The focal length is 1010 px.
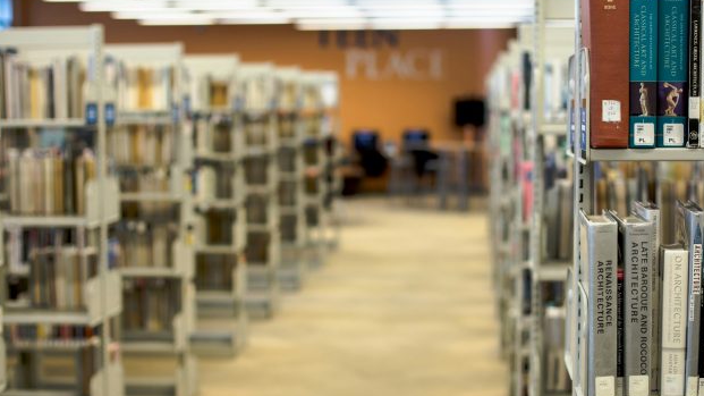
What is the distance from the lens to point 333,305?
28.2ft

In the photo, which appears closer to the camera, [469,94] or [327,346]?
[327,346]

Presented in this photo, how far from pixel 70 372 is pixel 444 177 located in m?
10.5

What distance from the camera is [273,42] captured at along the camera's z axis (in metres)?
17.5

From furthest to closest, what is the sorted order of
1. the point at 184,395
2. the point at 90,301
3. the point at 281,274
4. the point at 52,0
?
1. the point at 52,0
2. the point at 281,274
3. the point at 184,395
4. the point at 90,301

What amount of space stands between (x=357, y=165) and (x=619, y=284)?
15086 millimetres

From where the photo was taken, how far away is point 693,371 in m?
2.13

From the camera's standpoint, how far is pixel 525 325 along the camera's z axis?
4.83m

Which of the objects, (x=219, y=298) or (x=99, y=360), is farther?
(x=219, y=298)

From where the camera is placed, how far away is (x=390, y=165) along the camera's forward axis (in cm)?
1764

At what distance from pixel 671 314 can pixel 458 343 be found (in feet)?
17.0

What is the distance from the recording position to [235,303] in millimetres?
7113

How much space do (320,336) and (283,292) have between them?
1800mm

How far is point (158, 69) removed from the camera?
18.7 feet

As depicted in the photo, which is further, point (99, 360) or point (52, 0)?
point (52, 0)

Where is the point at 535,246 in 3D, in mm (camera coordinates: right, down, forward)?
(749, 199, 4101)

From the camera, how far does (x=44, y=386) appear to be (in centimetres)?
543

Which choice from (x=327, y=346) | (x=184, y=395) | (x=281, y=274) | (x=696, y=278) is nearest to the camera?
(x=696, y=278)

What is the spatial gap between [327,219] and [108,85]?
9535 mm

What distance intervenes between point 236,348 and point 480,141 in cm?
1143

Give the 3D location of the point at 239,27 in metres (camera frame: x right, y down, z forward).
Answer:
(-1.95, -2.96, 17.48)

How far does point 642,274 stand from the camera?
2.11 m

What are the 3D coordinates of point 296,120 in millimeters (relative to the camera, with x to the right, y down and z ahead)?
(-546, -757, 9879)
